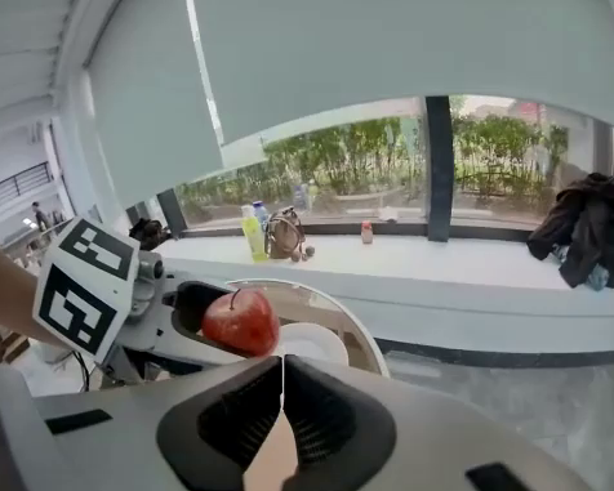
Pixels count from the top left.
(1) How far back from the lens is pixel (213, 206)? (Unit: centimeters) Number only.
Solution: 144.2
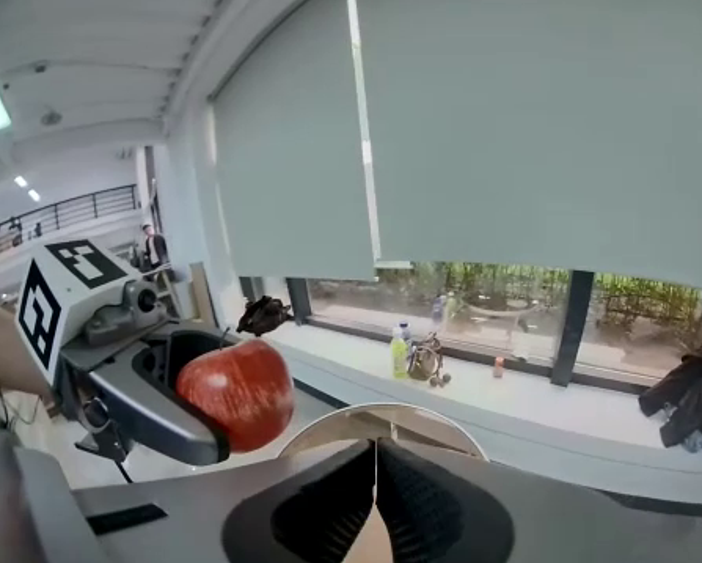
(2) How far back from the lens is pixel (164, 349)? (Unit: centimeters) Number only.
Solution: 16.6
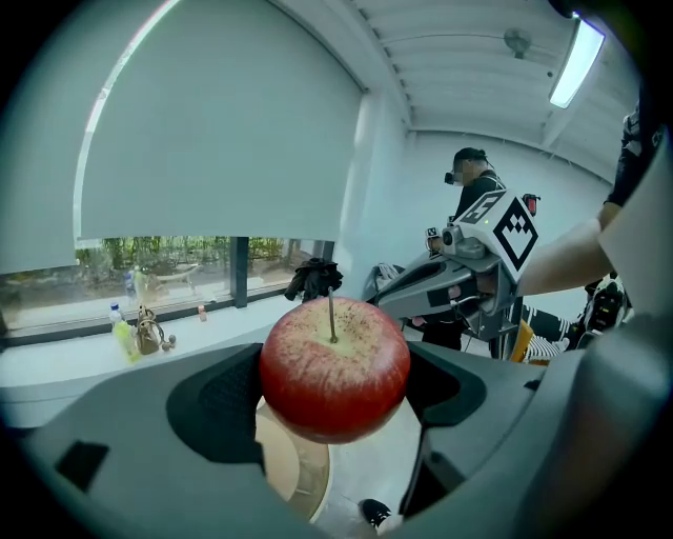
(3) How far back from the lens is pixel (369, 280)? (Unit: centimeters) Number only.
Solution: 234.7
